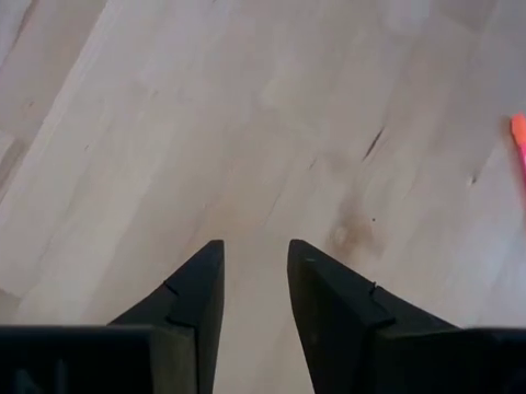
**Along the direction of approach, how far does the bright pink-red stick at pixel [518, 125] lie ahead of the tips, in centimeters?**
19.6 centimeters

**Work out how much the end effector should move sideways and vertically to point at the bright pink-red stick at pixel [518, 125]. Measure in centimeters.**
right: 23.1 centimeters, up: 1.5 centimeters

